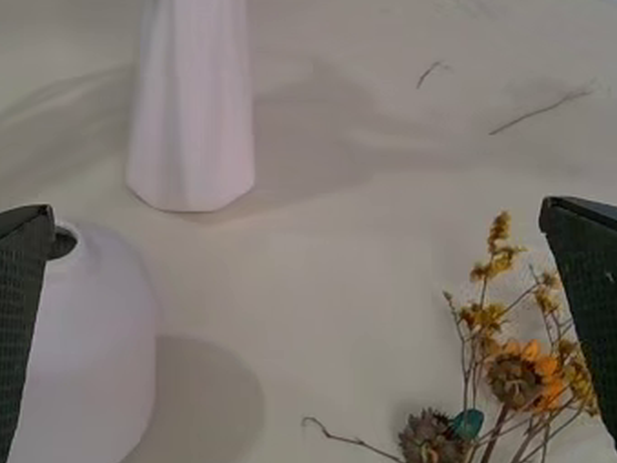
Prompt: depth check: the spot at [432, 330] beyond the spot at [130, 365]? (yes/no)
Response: Yes.

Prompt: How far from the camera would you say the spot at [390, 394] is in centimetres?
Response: 33.2 cm.

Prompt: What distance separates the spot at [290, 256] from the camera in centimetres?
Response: 38.9 cm.

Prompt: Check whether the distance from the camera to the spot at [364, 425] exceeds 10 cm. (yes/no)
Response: Yes.

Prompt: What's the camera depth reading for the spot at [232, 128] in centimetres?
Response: 37.2 cm.

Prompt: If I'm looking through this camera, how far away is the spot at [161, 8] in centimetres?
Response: 32.8 cm.

